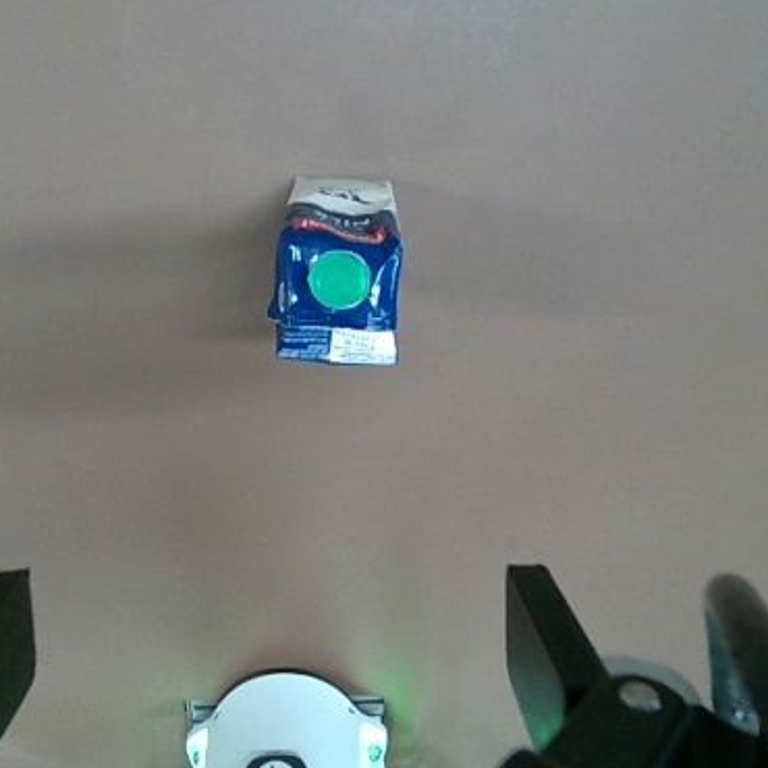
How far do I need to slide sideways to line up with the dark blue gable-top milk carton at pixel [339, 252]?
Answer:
About 0.023 m to the right.
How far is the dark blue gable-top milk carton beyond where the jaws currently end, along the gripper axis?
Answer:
Approx. 0.289 m.
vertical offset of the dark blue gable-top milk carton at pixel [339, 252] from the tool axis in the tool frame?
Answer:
Move the gripper 0.046 m up.
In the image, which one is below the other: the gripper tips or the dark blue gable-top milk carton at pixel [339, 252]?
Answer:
The gripper tips appear below the dark blue gable-top milk carton at pixel [339, 252] in the image.
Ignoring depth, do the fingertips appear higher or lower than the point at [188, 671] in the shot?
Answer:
In the shot, the fingertips appear higher than the point at [188, 671].
